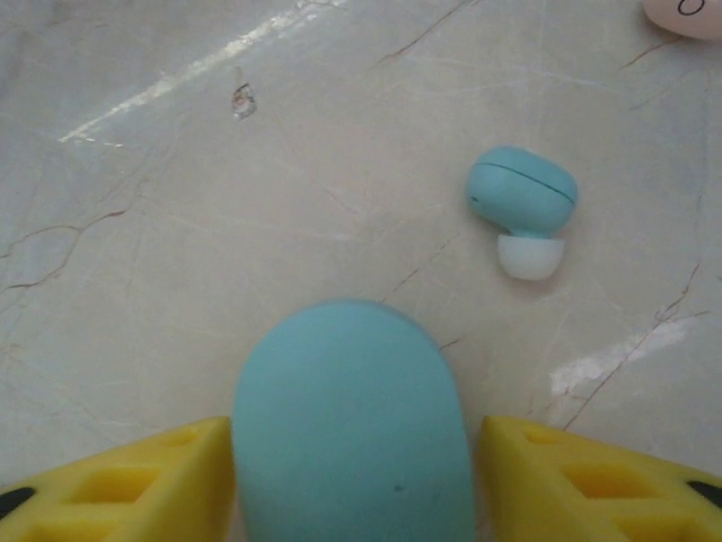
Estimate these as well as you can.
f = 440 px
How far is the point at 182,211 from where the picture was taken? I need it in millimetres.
100

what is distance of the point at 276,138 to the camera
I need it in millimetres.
99

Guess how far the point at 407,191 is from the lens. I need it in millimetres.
97

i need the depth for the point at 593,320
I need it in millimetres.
94

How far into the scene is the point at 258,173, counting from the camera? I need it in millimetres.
99

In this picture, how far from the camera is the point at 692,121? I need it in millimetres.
92

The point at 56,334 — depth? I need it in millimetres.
103

